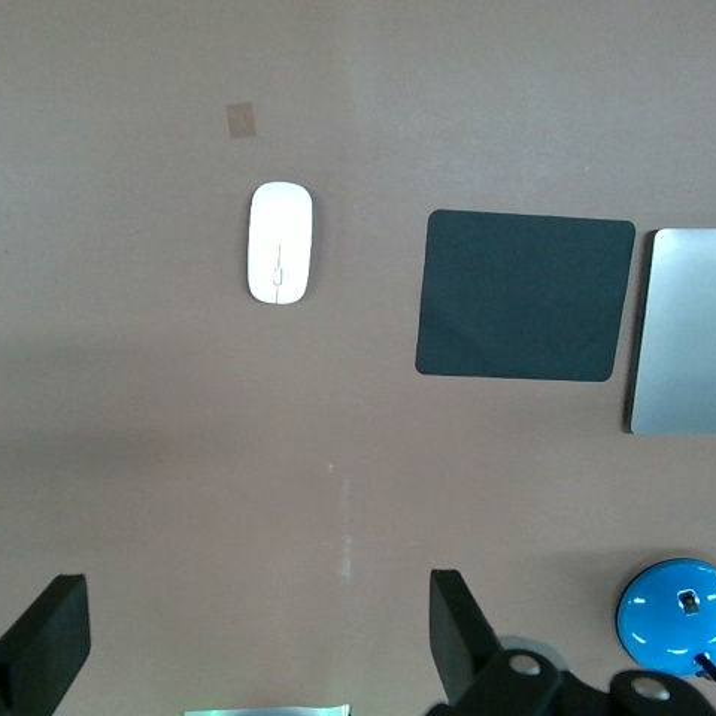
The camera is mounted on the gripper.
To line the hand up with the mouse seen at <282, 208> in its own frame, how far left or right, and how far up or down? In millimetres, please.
left 5 mm / up 173 mm
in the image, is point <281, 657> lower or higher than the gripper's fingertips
lower
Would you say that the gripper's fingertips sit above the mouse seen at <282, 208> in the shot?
no
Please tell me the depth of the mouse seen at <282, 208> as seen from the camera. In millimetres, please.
approx. 534 mm
